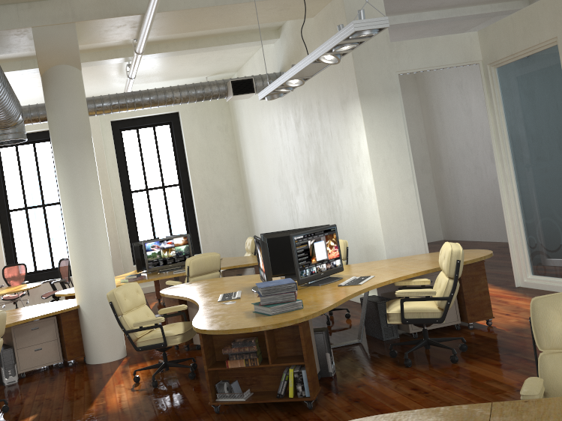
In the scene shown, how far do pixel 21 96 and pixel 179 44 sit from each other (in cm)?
391

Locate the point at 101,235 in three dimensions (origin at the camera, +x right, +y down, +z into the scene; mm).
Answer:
(-2219, 315, 8046)

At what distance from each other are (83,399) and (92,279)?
187 centimetres

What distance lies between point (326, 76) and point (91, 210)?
3880 mm

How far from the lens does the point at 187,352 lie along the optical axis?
7937 millimetres

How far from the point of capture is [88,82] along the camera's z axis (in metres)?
12.5

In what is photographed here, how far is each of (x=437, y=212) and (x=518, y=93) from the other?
8.09 metres

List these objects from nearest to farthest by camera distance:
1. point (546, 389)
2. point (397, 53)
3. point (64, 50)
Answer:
point (546, 389) → point (64, 50) → point (397, 53)

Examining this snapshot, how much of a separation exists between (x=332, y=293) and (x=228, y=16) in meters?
4.38

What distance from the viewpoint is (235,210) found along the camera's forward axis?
15268mm

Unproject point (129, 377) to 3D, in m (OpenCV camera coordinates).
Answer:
(-1.64, 1.81, 7.09)

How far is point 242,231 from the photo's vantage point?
602 inches

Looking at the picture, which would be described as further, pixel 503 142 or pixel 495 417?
pixel 503 142

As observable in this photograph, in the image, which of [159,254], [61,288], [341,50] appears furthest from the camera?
[61,288]

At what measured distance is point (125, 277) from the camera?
10.1 m

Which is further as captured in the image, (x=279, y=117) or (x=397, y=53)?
(x=279, y=117)

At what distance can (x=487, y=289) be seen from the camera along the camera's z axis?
7.26 meters

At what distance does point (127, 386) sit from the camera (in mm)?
6684

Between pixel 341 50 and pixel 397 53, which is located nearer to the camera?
pixel 341 50

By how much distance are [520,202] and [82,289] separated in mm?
5696

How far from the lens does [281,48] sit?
11229 mm

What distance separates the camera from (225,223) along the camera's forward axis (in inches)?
598

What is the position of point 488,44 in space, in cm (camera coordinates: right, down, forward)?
(264, -215, 903)
